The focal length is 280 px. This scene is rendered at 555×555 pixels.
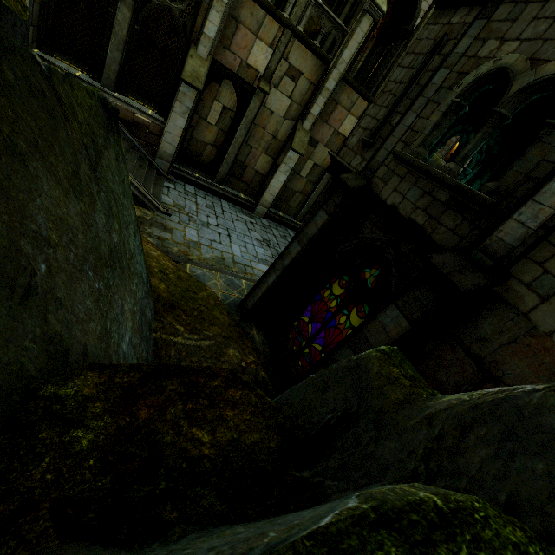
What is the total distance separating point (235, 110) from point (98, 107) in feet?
44.3

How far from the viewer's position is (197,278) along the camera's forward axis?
9.15m

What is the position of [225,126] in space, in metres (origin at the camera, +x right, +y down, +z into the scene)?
(-2.79, -8.05, 14.77)

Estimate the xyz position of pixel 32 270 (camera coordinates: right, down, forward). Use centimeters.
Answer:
(-132, -4, 149)

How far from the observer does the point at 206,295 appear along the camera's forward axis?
27.9 ft

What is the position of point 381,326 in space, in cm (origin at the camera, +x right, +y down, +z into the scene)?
(177, 84, 473)

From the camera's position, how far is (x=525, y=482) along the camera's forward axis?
3.15ft

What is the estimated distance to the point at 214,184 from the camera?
16.0 meters

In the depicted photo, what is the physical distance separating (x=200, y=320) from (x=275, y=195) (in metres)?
11.6

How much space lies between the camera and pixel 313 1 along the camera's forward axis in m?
12.4

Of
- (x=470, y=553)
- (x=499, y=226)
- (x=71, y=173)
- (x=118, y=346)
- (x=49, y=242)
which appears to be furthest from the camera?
(x=499, y=226)

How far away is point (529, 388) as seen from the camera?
3.85ft

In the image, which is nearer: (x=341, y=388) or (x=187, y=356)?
(x=341, y=388)

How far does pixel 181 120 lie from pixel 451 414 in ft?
50.6

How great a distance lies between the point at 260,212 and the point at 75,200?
15748mm

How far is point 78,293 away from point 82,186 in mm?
876

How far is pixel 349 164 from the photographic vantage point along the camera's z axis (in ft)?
25.6

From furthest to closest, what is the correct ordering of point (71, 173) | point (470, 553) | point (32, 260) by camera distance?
1. point (71, 173)
2. point (32, 260)
3. point (470, 553)

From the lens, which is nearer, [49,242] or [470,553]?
[470,553]

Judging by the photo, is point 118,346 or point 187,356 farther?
point 187,356

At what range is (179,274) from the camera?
829cm

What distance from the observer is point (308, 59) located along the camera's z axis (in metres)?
13.8

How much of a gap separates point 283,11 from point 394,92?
9373mm
